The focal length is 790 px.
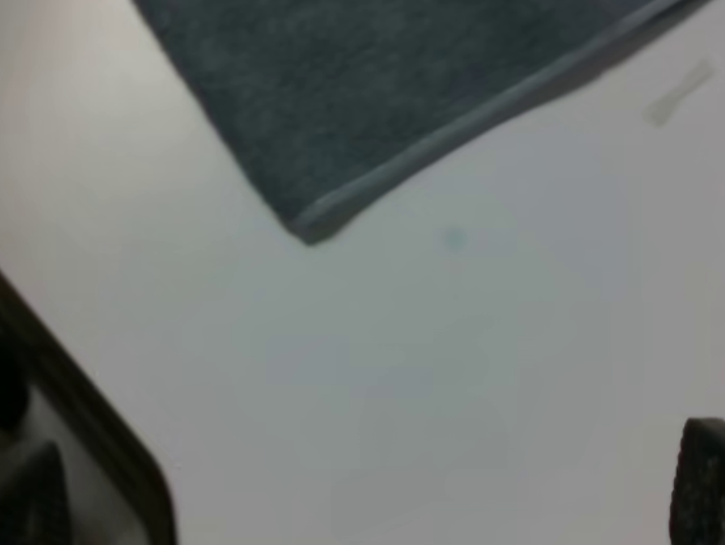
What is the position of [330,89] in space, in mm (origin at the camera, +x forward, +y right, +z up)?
(338, -14, 77)

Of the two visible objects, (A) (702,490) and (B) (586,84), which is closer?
(A) (702,490)

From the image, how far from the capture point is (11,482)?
9.2 cm

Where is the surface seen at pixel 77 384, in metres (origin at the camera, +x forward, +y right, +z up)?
(0.319, -0.114, -0.045)

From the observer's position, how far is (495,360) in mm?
336

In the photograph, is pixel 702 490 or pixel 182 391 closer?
pixel 702 490

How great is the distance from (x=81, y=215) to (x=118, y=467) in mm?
103

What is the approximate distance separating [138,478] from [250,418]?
0.163 ft

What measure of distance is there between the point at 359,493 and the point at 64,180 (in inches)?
6.91

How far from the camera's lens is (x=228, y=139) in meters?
0.333

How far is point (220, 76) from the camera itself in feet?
1.099

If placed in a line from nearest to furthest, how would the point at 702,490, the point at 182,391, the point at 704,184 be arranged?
the point at 702,490
the point at 182,391
the point at 704,184

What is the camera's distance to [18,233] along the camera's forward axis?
1.062ft

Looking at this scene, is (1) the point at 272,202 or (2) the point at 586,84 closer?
(1) the point at 272,202

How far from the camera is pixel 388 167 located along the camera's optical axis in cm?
33.6

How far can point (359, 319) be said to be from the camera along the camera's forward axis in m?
0.332

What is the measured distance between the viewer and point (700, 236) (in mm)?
354

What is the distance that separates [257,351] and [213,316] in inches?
0.90

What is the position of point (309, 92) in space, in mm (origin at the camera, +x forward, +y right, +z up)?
(337, -22, 76)

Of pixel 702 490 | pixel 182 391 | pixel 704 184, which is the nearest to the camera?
pixel 702 490

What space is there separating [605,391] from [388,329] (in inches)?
3.76

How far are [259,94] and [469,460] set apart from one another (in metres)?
0.175

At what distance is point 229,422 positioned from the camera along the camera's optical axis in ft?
1.054
